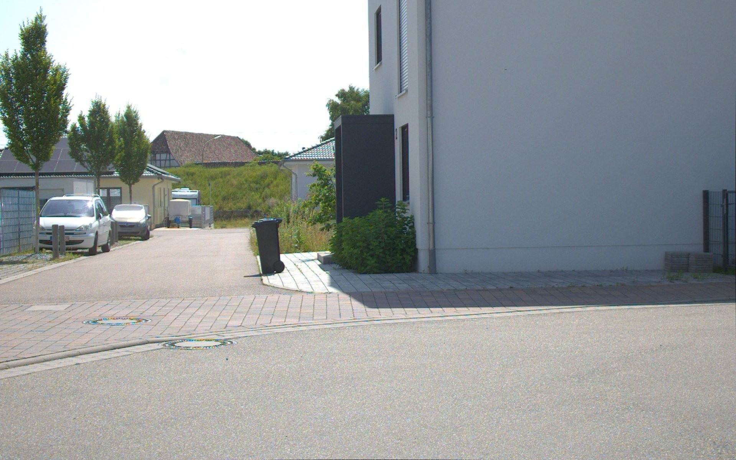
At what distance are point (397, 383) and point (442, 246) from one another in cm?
1072

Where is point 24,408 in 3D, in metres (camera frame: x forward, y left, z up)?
(9.36, 2.43, -1.30)

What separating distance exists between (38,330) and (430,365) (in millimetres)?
4887

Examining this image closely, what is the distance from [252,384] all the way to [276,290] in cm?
863

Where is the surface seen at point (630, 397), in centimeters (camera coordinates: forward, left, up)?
(1003, -202, -131)

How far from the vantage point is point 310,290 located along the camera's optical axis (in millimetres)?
18904

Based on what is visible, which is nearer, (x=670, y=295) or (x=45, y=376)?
(x=45, y=376)

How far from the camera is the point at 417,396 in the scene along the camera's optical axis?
1005cm

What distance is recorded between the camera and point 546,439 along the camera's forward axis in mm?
8388

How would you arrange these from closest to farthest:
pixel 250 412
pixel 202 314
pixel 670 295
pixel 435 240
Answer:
pixel 250 412, pixel 202 314, pixel 670 295, pixel 435 240

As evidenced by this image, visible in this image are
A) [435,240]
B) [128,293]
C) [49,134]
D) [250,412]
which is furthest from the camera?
[49,134]

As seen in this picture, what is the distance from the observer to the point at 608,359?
12235mm

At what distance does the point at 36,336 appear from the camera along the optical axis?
1372 cm

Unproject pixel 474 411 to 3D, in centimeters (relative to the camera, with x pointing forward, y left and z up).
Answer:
(945, -79, -133)

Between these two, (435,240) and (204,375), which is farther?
(435,240)

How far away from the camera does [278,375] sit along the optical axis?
11.1m

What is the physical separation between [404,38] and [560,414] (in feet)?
54.0

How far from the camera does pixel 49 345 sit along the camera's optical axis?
13050mm

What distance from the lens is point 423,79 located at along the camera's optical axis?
73.3ft

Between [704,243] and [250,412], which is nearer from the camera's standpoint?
[250,412]

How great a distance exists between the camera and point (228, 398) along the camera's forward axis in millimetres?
9915

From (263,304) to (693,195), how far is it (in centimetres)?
847

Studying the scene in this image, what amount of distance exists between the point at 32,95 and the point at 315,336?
22.8 m
